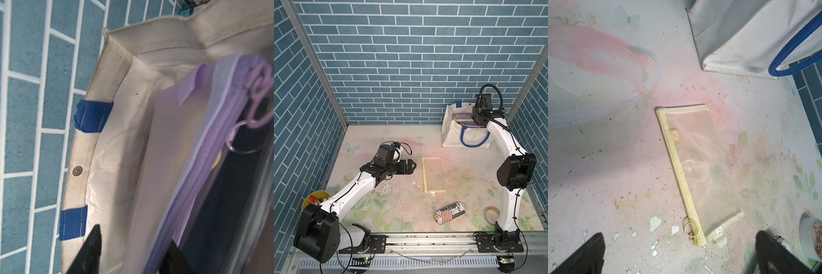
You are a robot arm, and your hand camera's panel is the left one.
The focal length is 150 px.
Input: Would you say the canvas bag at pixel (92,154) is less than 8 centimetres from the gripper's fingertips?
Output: No
